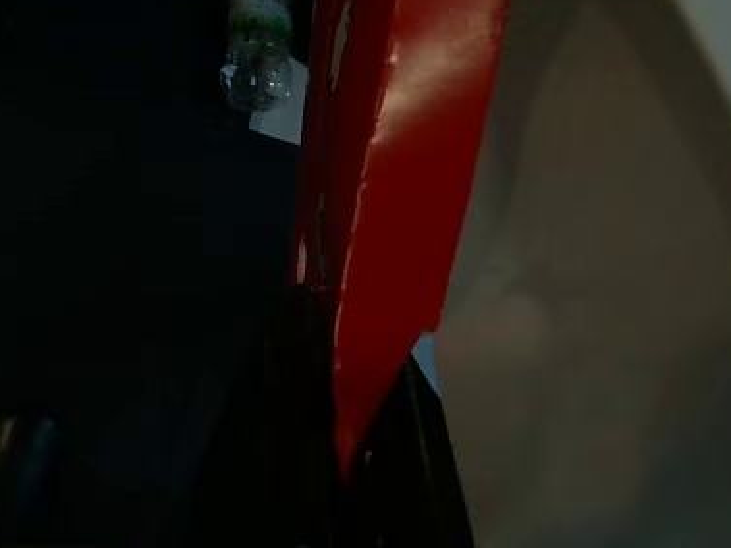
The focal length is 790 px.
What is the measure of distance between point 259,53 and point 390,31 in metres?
0.587

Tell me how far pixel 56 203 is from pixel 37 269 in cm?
5.3

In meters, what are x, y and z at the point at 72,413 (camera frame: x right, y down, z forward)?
(-0.227, 0.109, 0.597)

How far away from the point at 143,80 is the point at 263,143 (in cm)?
11.3

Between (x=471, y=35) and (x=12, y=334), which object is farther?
(x=12, y=334)

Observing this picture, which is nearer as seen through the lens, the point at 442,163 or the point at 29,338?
the point at 442,163

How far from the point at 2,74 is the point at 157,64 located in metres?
0.122

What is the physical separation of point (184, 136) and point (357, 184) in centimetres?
58.8

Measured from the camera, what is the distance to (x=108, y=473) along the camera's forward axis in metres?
0.609

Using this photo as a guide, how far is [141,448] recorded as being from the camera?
621mm

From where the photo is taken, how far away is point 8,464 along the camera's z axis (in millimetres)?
568

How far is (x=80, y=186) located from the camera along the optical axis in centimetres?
59.8

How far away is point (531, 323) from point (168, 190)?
1.886 feet

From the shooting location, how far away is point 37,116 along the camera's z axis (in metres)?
0.583

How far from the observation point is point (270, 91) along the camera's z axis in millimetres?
649

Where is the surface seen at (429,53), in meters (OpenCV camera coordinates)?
(0.006, -0.020, 0.072)

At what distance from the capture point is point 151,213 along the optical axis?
2.044 feet

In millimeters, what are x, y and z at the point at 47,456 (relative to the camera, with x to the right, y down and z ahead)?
(-241, 139, 584)

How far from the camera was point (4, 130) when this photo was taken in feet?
1.879

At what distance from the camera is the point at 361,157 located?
0.075 metres
